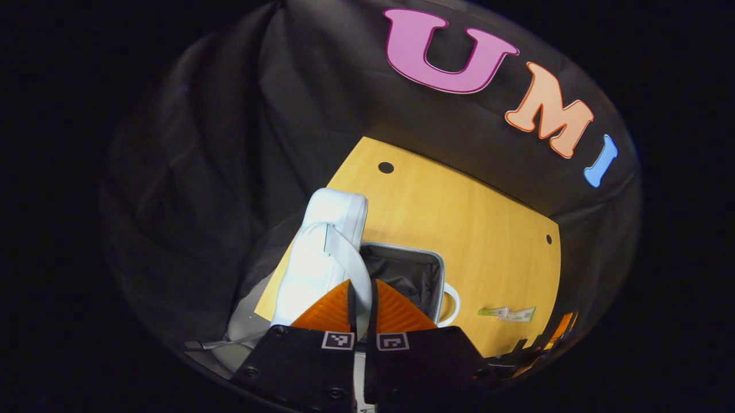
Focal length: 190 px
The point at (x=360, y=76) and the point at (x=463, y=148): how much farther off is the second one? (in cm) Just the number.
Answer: 12.8
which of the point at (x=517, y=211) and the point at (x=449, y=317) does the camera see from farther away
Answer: point at (x=517, y=211)
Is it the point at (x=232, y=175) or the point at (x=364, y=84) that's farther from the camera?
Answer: point at (x=232, y=175)
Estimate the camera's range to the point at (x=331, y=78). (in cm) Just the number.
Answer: 42.2
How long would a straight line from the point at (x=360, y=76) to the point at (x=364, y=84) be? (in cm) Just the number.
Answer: 3.6
